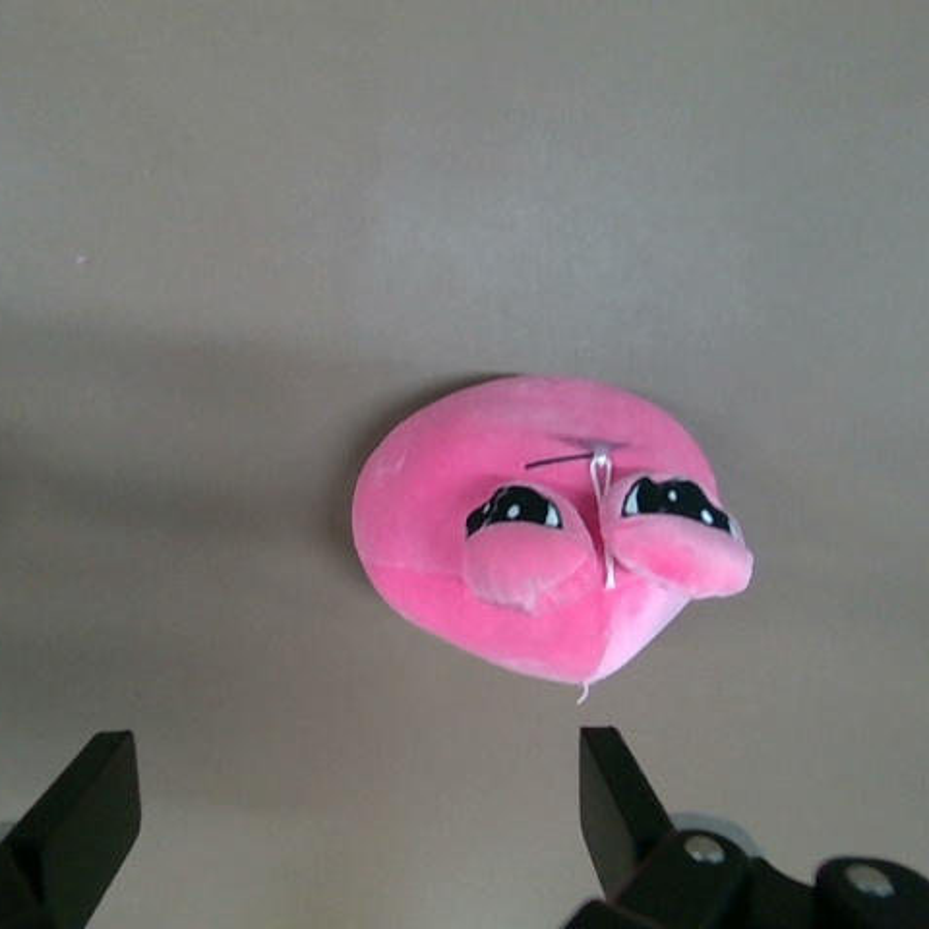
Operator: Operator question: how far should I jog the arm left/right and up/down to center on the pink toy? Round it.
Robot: right 6cm, then up 3cm
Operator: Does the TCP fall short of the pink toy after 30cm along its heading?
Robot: no
